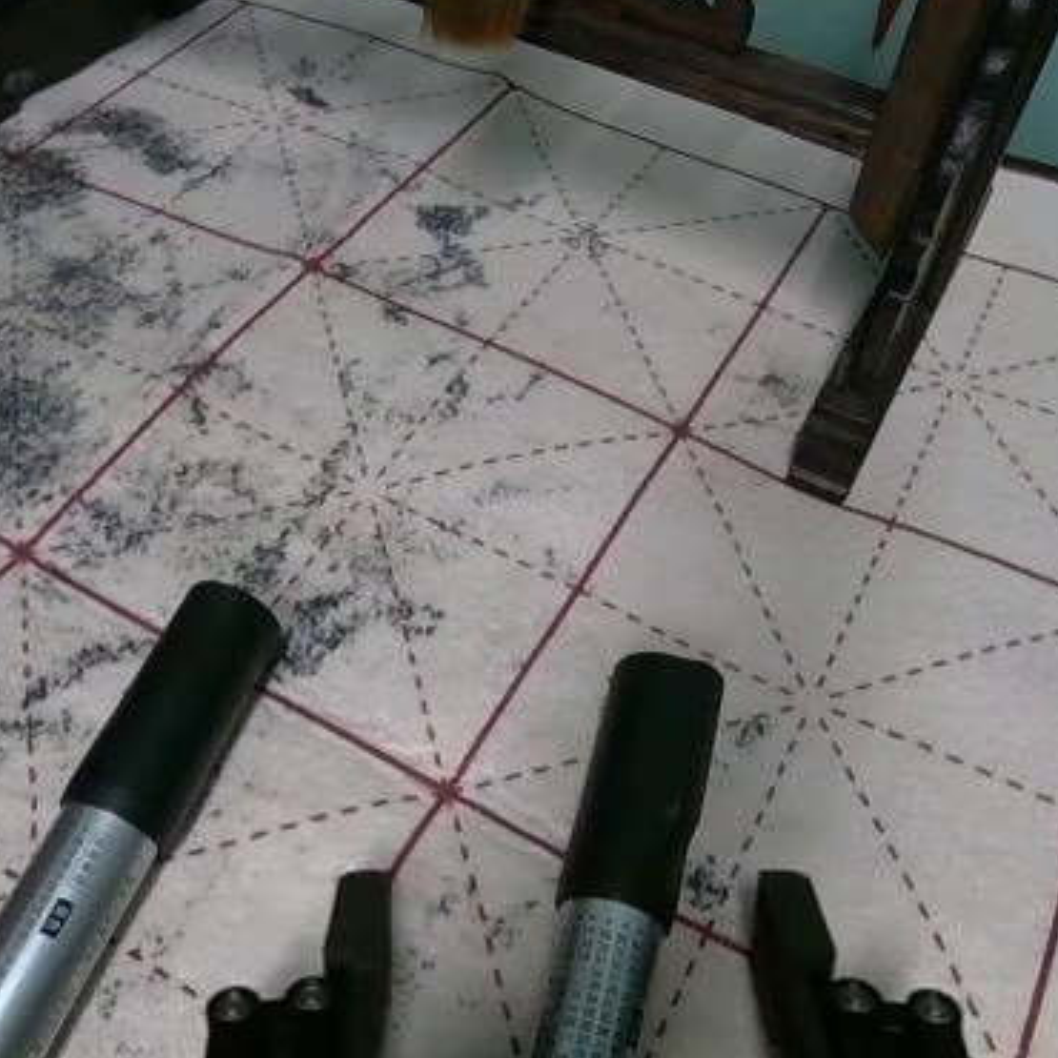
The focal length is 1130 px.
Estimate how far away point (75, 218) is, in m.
0.286
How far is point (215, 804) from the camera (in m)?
0.194
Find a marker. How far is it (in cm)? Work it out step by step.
Pixel: (138, 787)
Edges: (5, 907), (99, 962)
Span in pixels = sqrt((99 - 5)^2 + (962 - 907)^2) = 109 px
Actual span ≈ 1.6 cm
Depth = focal length * actual span / span in pixels = 1130 * 1.6 / 109 = 16.6 cm
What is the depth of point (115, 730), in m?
0.186
